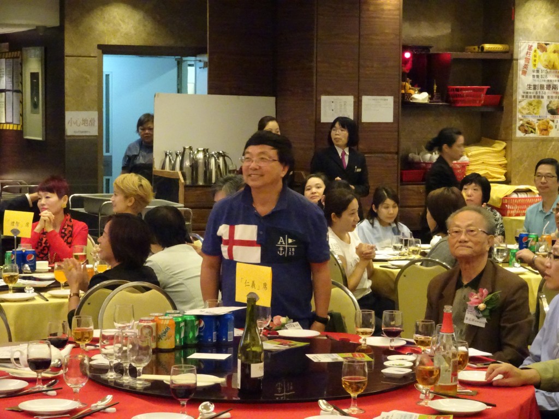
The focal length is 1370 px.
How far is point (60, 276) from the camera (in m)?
6.57
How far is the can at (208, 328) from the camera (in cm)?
514.6
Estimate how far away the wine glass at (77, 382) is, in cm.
431.7
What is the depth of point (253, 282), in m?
4.79
